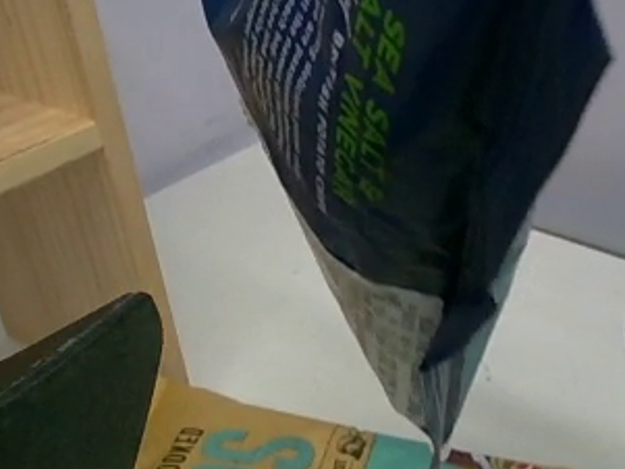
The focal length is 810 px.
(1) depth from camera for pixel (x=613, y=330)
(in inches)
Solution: It's 21.6 in away.
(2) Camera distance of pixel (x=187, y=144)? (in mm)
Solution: Its depth is about 841 mm.
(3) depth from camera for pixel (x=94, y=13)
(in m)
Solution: Maybe 0.390 m.
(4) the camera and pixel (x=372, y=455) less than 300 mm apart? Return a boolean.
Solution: false
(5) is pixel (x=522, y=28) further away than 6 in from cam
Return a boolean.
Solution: false
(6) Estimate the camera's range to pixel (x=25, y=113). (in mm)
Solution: 425 mm or so.
